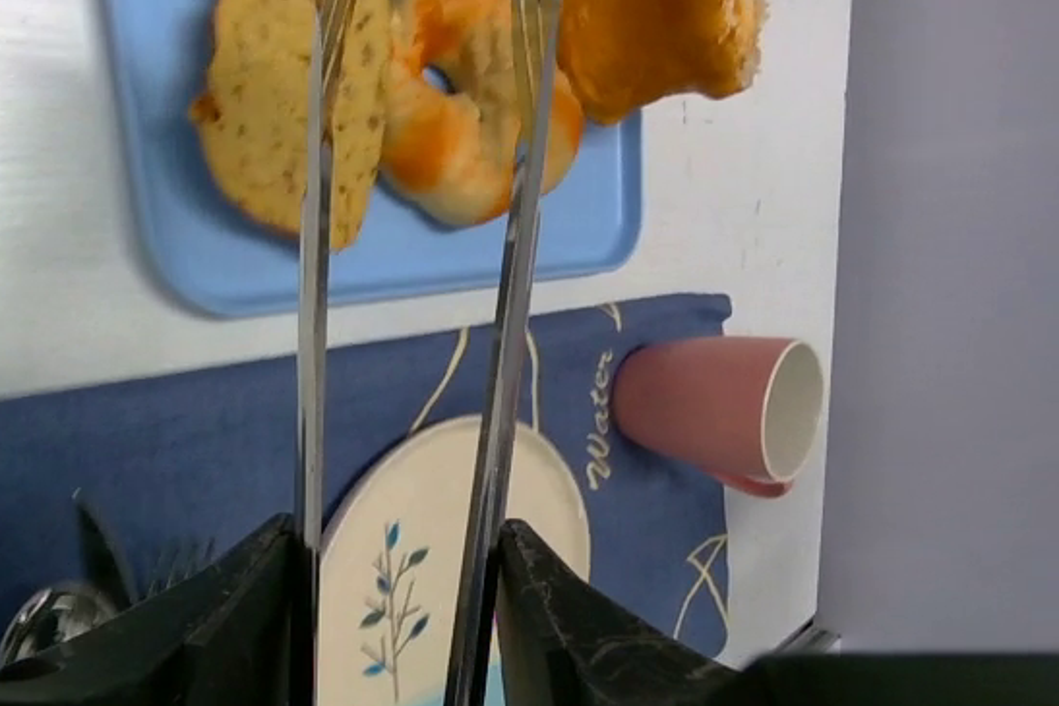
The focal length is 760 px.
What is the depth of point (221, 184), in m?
0.262
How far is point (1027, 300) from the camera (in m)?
0.655
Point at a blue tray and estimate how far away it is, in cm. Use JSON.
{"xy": [213, 258], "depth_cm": 28.6}
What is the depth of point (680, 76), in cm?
34.1
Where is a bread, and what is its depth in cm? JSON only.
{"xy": [248, 117], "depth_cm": 26.4}
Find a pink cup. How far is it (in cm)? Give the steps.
Position in the image: (730, 403)
Edges: (633, 352), (814, 436)
Size in pixels = √((814 − 633)² + (436 − 352)²) = 200 px
Actual size ≈ 11.9 cm
Depth = focal length × actual size ÷ size in pixels = 760 × 11.9 ÷ 200 = 45.2 cm
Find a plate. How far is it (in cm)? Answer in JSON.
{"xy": [393, 542], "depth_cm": 36.3}
